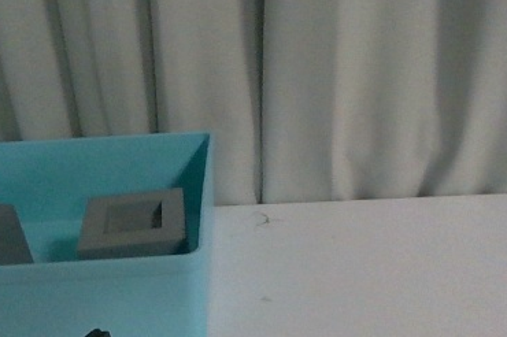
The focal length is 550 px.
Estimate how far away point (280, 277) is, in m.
0.539
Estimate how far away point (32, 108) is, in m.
0.576
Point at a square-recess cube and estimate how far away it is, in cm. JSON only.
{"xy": [145, 222], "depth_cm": 49.1}
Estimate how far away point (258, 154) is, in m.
0.630
